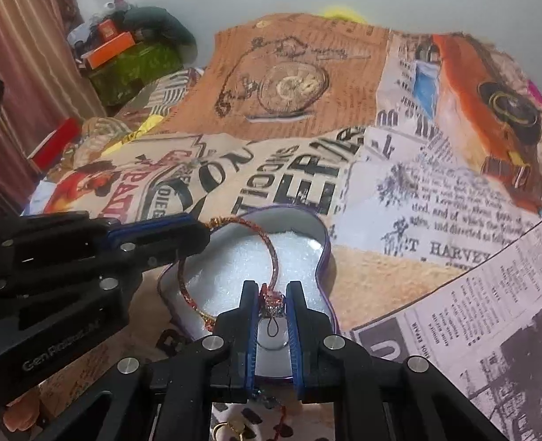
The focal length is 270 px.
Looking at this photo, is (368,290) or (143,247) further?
(368,290)

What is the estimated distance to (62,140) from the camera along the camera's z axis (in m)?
0.886

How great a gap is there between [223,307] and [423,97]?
17.50 inches

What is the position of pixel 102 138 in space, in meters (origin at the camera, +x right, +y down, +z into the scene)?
(-0.574, -0.280, 0.774)

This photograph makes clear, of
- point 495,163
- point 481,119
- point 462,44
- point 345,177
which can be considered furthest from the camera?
point 462,44

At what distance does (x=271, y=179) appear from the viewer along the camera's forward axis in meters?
0.213

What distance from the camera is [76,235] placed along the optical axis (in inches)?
4.41

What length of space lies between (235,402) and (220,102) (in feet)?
1.635

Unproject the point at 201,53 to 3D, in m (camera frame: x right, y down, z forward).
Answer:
(-0.430, -1.047, 1.438)

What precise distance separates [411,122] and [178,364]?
14.57 inches

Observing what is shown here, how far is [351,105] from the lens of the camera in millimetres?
369

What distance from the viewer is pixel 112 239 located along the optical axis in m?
0.114

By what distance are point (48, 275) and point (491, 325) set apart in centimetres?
22.3

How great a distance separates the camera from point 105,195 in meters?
0.273

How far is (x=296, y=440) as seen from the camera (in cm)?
10.4

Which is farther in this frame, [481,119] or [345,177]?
[481,119]

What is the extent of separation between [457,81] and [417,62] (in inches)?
3.75

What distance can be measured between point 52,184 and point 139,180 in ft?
2.219

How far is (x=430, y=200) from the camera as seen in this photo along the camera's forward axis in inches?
6.81

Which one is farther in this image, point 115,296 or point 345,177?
point 345,177

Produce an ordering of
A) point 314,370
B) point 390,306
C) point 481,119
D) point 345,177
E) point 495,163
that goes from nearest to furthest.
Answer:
1. point 314,370
2. point 390,306
3. point 345,177
4. point 495,163
5. point 481,119

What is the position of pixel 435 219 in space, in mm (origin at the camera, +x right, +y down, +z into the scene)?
(115, -1, 166)

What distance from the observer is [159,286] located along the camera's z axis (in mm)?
141
